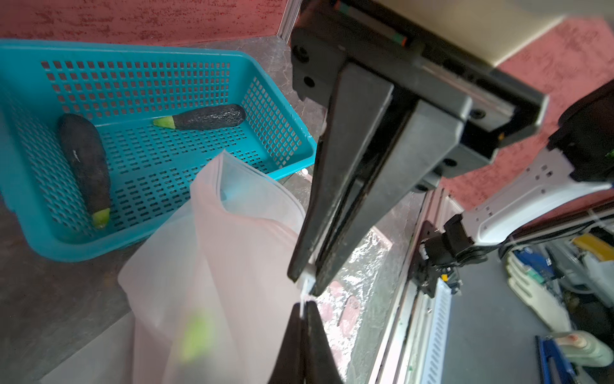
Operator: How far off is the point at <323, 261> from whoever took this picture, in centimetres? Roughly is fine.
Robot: The camera is 9 centimetres from the point at <323, 261>.
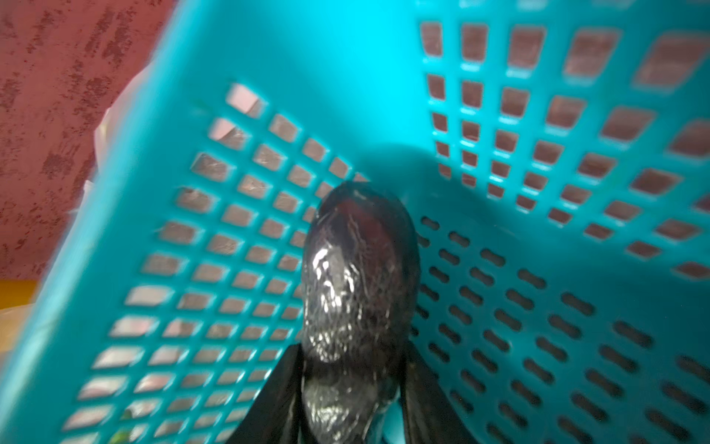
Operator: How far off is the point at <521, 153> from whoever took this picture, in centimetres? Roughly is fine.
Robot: The camera is 7 centimetres from the point at <521, 153>.
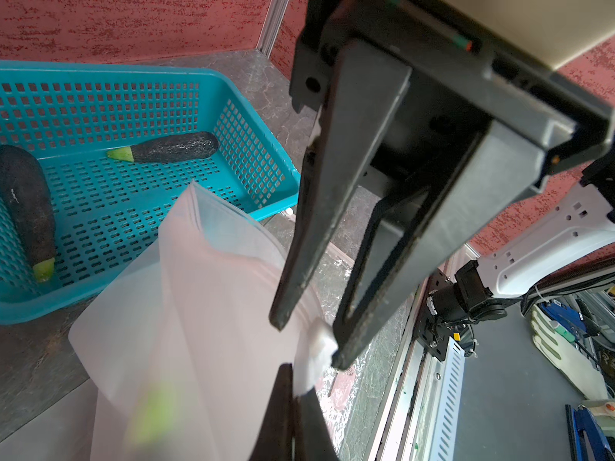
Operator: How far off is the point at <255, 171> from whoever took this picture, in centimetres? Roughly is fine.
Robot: The camera is 43 centimetres from the point at <255, 171>.
